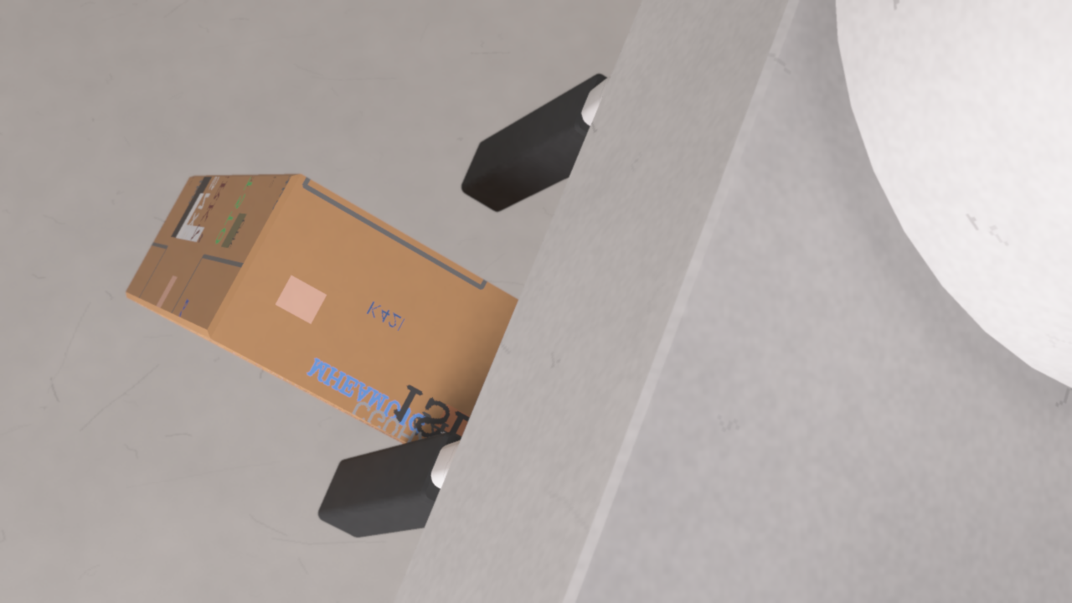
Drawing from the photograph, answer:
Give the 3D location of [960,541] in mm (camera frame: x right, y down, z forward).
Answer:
(32, 18, 132)

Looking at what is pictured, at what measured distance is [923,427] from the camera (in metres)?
0.132

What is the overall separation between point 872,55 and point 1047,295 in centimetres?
2.2

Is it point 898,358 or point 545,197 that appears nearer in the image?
point 898,358

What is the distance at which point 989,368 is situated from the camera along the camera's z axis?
0.447 feet

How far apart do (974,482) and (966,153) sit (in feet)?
0.089

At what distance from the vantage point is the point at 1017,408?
0.137 meters

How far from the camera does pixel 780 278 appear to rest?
128 mm

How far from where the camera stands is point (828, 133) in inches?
5.24

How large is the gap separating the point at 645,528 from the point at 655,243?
24 millimetres

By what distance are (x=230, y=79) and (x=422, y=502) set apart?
72.5 centimetres

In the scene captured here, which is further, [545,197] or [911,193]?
[545,197]

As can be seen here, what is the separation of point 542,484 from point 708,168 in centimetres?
2.7

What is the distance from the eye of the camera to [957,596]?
13.1 cm

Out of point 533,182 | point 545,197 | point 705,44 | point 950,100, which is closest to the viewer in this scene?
point 950,100

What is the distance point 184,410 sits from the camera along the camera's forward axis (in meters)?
0.738

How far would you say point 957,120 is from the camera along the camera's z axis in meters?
0.122

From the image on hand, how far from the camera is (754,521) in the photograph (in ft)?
0.406

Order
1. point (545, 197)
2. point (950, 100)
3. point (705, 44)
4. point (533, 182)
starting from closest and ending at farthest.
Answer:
point (950, 100)
point (705, 44)
point (533, 182)
point (545, 197)

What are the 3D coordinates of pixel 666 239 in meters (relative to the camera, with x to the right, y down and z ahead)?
(0.010, -0.005, 0.132)

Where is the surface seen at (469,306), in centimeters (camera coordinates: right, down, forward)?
(-0.9, 0.1, 24.2)
